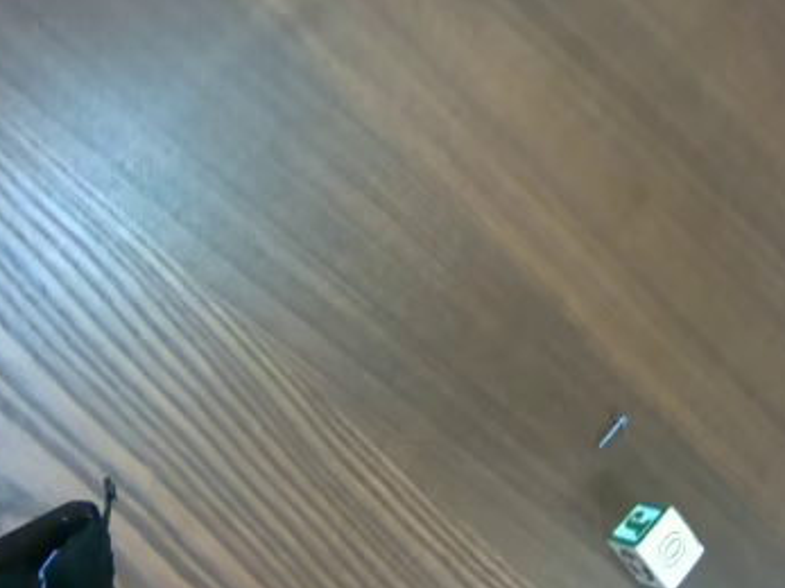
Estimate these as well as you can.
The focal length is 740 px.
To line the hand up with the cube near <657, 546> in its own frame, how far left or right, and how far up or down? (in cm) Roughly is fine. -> right 9 centimeters; down 21 centimeters
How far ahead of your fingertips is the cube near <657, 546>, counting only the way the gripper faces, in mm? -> 198 millimeters
